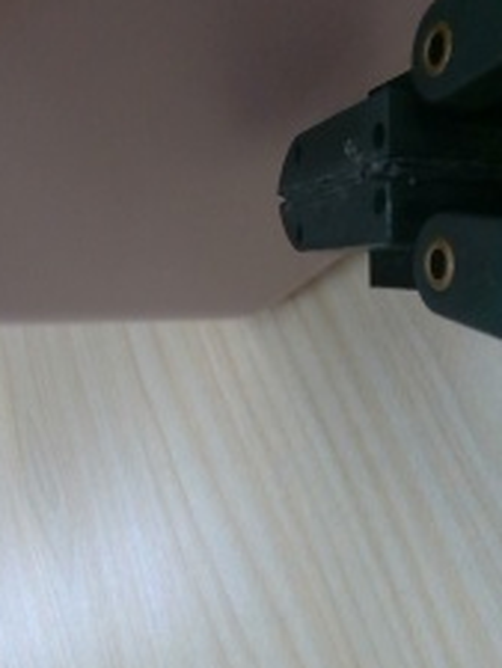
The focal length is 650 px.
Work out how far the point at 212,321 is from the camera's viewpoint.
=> 197 millimeters.
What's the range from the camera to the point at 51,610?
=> 247 millimeters.
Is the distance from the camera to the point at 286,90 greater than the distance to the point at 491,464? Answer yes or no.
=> No.
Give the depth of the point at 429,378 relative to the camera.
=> 155 millimeters.
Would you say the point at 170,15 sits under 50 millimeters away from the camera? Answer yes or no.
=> No.
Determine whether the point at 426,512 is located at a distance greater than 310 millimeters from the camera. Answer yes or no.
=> No.
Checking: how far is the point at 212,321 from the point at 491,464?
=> 89 millimeters.
